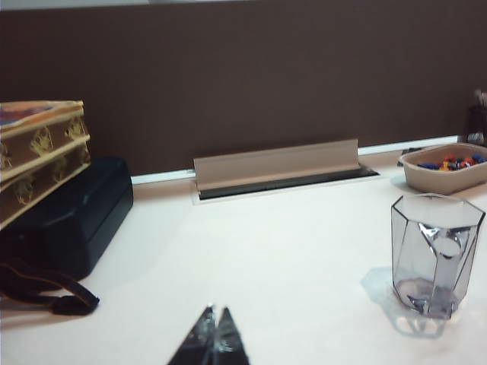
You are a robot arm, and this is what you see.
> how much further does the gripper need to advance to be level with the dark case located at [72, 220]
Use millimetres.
273 mm
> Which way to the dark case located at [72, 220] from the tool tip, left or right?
left
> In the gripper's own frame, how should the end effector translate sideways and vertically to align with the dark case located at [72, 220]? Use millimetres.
204 mm left / 160 mm down
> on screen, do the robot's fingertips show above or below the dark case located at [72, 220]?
below
